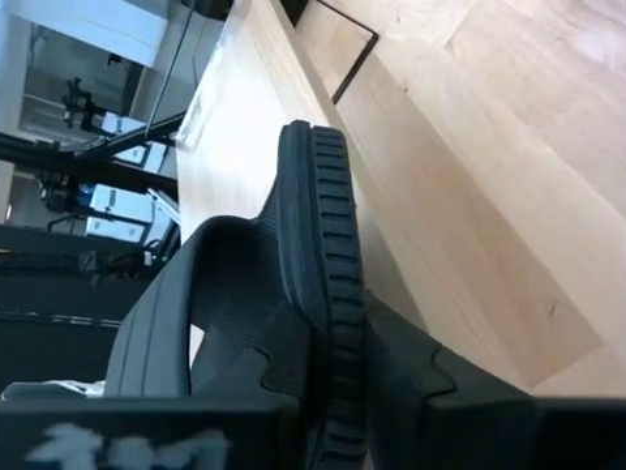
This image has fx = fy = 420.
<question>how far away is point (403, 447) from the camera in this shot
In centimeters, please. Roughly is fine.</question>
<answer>Approximately 7 cm.</answer>
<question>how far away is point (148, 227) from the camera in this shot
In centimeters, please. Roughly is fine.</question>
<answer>Approximately 391 cm.</answer>
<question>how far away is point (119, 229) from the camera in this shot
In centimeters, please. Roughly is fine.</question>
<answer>Approximately 383 cm.</answer>
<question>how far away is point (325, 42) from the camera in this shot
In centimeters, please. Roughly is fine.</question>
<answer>Approximately 53 cm.</answer>
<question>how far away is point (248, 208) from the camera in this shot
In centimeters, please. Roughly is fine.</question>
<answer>Approximately 27 cm.</answer>
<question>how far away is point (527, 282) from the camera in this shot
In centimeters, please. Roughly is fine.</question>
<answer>Approximately 26 cm.</answer>
